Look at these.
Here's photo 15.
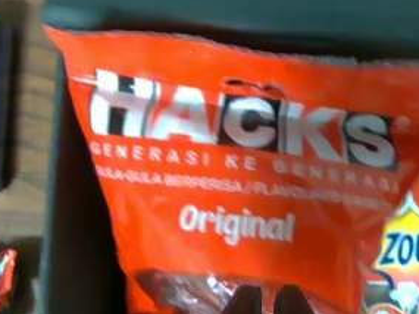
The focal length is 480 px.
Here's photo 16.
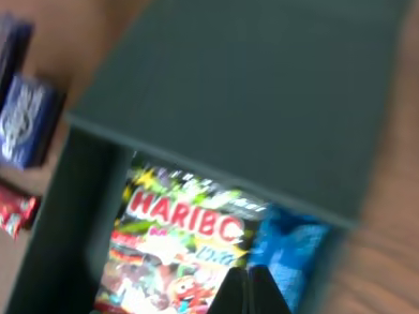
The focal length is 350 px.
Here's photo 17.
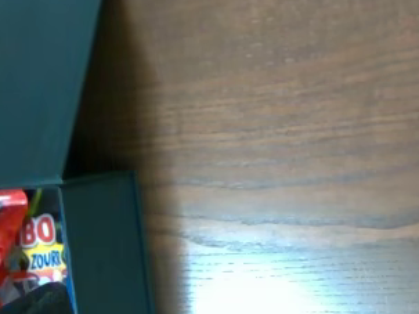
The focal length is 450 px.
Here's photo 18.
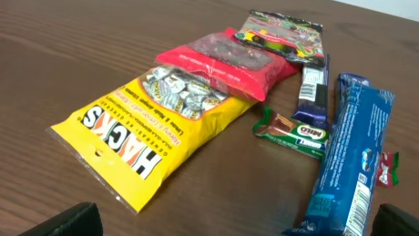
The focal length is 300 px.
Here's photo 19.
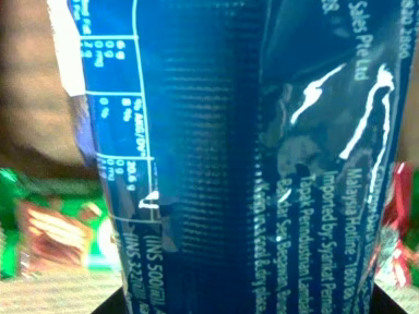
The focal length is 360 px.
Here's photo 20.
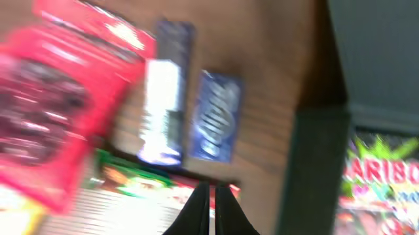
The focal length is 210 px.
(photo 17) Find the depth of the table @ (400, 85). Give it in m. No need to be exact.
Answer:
0.28
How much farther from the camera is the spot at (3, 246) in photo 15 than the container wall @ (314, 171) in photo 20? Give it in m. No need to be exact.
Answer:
0.06
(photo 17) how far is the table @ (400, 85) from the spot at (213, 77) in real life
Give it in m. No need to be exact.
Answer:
0.13
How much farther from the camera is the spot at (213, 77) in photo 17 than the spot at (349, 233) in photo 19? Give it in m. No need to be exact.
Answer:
0.28
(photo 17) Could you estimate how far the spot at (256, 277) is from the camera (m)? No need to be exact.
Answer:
0.33
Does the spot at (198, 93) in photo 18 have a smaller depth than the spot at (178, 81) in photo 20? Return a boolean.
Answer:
false
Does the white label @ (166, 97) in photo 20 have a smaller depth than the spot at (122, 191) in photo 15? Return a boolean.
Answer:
false
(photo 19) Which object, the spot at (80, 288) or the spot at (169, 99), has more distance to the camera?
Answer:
spot at (80, 288)
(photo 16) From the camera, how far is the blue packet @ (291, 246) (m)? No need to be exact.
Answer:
0.25
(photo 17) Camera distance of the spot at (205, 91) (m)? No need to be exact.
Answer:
0.33
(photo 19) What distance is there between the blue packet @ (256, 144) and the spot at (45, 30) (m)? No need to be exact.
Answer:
0.11
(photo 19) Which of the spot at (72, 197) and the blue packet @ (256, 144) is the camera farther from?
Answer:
spot at (72, 197)
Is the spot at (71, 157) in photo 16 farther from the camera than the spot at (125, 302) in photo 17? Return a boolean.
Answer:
false
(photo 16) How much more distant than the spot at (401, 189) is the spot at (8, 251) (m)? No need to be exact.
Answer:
0.07
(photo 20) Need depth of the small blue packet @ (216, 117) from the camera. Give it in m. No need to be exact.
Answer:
0.19
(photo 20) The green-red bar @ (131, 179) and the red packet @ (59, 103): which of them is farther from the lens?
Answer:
green-red bar
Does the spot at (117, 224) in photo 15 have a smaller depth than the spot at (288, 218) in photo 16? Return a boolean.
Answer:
true
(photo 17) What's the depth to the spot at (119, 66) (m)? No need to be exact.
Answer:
0.36
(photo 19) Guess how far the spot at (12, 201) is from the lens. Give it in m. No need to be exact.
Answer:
0.12
